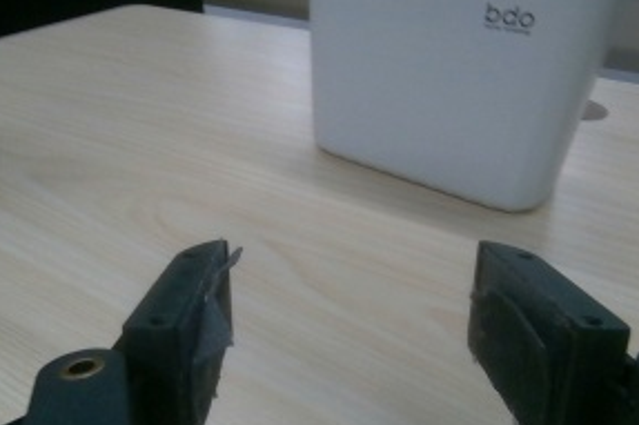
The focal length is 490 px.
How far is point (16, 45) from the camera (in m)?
0.487
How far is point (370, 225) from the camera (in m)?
0.248
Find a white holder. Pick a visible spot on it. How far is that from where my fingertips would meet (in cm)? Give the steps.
Where the fingertips would meet: pixel (347, 270), depth ≈ 11.2 cm
White holder: pixel (461, 76), depth ≈ 22.6 cm
Forward = object depth - fingertip depth = 22.6 - 11.2 = 11.4 cm
Right of the fingertips ≈ 6.3 cm
Down from the fingertips ≈ -8.4 cm
Straight-line distance = √(forward² + right² + down²) = √(11.4² + 6.3² + (-8.4)²) = 15.5 cm
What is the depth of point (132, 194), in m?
0.272
